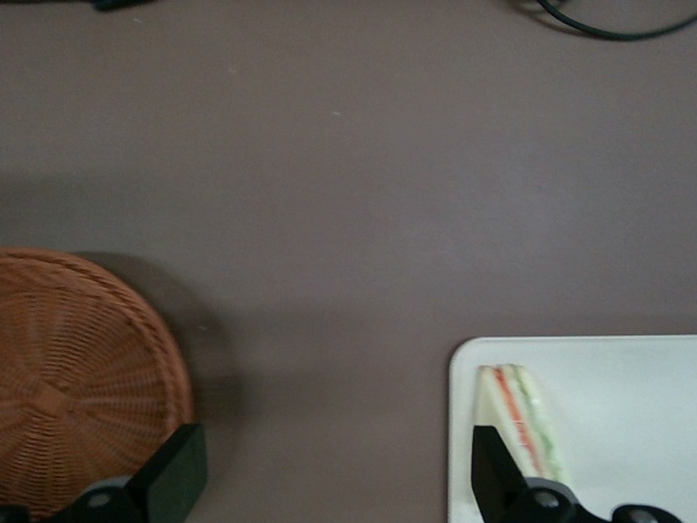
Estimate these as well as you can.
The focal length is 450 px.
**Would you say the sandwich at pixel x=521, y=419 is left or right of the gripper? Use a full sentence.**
Measured against the claw, the sandwich at pixel x=521, y=419 lies right.

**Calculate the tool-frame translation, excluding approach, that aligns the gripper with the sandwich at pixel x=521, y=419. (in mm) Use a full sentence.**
In the gripper frame, pointing the fingers straight at the sandwich at pixel x=521, y=419 calls for a shift of 163 mm right and 134 mm down.

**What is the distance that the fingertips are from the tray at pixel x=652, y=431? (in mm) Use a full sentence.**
The tray at pixel x=652, y=431 lies roughly 440 mm from the fingertips.

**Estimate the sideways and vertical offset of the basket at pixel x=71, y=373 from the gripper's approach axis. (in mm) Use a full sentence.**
Aligning the claw with the basket at pixel x=71, y=373 in the end effector's frame takes 281 mm left and 77 mm down.

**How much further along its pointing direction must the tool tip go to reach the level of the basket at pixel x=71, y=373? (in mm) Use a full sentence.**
The forward offset of the basket at pixel x=71, y=373 from the gripper's fingertips along the gripper's pointing direction is 263 mm.

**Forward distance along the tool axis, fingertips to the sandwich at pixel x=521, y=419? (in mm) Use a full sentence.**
Depth-wise, along the approach, the sandwich at pixel x=521, y=419 lies in front of the fingers by 280 mm.

